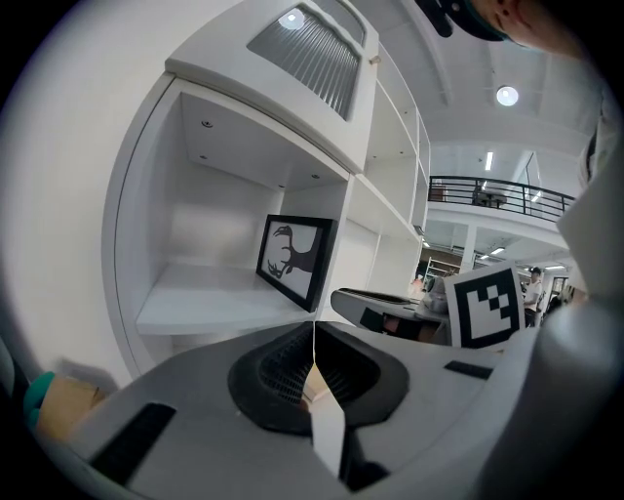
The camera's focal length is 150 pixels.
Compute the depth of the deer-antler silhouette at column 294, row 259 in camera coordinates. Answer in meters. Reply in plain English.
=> The distance from the camera to the deer-antler silhouette at column 294, row 259 is 0.266 m.
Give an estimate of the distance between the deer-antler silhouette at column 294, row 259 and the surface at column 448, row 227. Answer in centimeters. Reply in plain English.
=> A straight line from the deer-antler silhouette at column 294, row 259 to the surface at column 448, row 227 would be 629.6 cm long.
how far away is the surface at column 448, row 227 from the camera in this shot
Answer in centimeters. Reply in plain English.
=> From where the picture was taken, the surface at column 448, row 227 is about 414.5 cm away.
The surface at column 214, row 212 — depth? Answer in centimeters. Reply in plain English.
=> The surface at column 214, row 212 sits 30.6 cm from the camera.
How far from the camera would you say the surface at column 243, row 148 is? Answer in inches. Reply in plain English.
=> From the viewpoint of this photo, the surface at column 243, row 148 is 7.3 in away.
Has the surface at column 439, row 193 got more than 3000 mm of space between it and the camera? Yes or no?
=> yes
